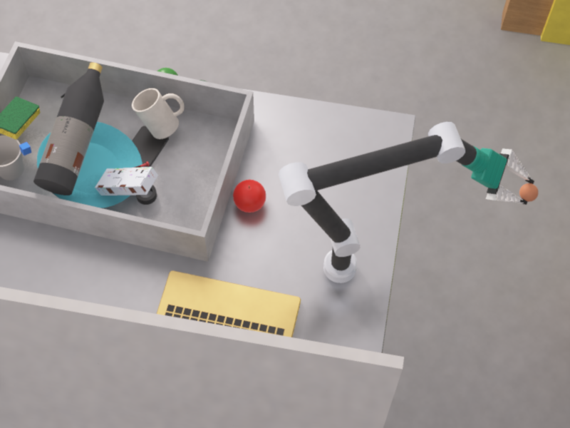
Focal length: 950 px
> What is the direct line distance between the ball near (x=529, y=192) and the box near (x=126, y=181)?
2.9 feet.
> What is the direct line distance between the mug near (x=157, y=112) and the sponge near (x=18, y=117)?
1.1 feet.
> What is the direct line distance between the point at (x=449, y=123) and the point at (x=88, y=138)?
2.7 feet.
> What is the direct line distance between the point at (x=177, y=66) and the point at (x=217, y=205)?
4.8 feet.
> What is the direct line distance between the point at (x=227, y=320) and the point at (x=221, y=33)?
5.7 feet.
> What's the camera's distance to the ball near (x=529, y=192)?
6.6 feet.
